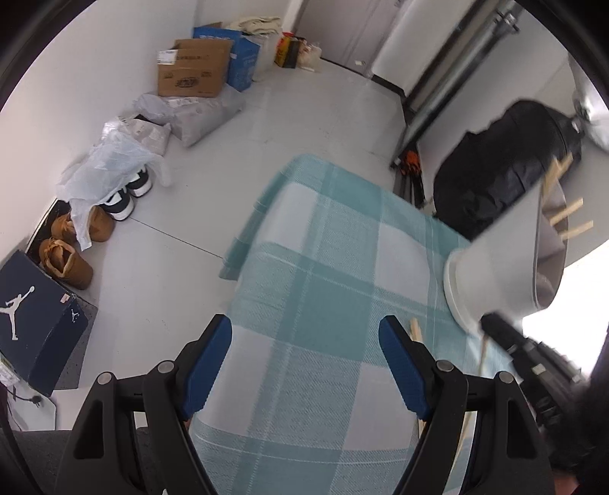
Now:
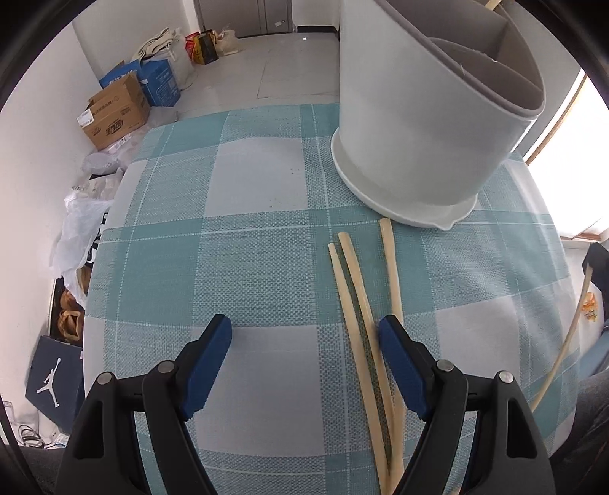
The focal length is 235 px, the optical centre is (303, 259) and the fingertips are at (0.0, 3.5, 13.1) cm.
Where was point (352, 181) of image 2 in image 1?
[455, 300]
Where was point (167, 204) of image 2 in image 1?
[342, 255]
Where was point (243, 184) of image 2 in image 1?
[395, 268]
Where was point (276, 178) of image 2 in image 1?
[413, 274]
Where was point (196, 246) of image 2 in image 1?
[369, 305]
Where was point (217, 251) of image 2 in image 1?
[383, 315]
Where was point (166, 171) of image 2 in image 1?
[339, 220]
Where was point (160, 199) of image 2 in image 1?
[336, 246]
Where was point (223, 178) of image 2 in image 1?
[383, 256]
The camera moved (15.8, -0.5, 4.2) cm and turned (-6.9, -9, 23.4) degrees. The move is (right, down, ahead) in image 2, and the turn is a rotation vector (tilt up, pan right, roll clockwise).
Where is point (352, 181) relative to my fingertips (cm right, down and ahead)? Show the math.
Match in image 1: (455, 300)
Lens distortion: too large to triangulate
Depth by eye ≈ 13.7 cm
Right of the camera ≈ 3.0 cm
Down from the camera ≈ -4.8 cm
From the fingertips = (right, down, depth) − fingertips = (3.0, -4.8, 13.7) − (0.0, 3.5, 13.1) = (3.0, -8.3, 0.6) cm
Between the fingers? no
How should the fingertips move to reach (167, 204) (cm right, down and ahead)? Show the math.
Match in image 1: (342, 255)
Lens distortion: too large to triangulate
Depth by eye ≈ 15.1 cm
Right of the camera ≈ -10.2 cm
Down from the camera ≈ -4.1 cm
From the fingertips = (right, down, depth) − fingertips = (-10.2, -4.1, 15.1) − (0.0, 3.5, 13.1) = (-10.2, -7.6, 2.0) cm
Between the fingers? no
